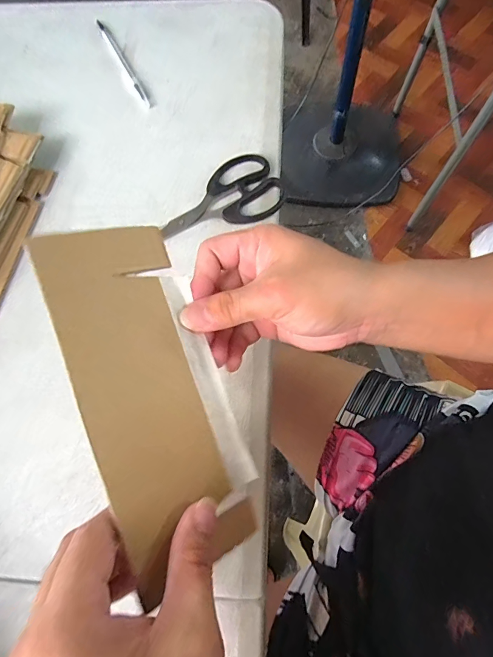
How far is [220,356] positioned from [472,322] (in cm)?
17.5

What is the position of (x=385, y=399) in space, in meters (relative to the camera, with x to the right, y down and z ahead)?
(0.169, 0.086, 0.449)

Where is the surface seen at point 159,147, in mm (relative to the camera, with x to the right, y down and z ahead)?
(-88, -185, 378)

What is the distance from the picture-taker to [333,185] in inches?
51.23

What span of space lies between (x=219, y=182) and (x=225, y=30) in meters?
0.217

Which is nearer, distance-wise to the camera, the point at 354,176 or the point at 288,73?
the point at 354,176

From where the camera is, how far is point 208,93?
0.403 metres

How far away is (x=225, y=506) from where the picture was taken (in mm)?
208

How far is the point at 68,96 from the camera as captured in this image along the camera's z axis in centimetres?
40.7

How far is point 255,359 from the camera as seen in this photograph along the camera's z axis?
11.86 inches

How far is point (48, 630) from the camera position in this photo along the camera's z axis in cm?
13.6

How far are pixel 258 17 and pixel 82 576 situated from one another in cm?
54.6

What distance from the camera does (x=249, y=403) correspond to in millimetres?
292

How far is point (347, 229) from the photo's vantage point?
1.221m

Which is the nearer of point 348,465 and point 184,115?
point 184,115

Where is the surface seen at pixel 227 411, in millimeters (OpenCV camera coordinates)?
(-12, 50, 226)

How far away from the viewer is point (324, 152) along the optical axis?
129.0 cm

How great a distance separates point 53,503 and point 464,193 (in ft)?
4.465

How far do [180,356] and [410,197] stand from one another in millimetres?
1278

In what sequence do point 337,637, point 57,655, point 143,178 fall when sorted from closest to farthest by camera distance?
point 57,655
point 143,178
point 337,637

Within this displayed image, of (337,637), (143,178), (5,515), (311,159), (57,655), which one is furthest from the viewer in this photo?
(311,159)

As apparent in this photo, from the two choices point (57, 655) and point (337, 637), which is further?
point (337, 637)

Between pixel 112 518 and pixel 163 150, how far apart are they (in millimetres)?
337
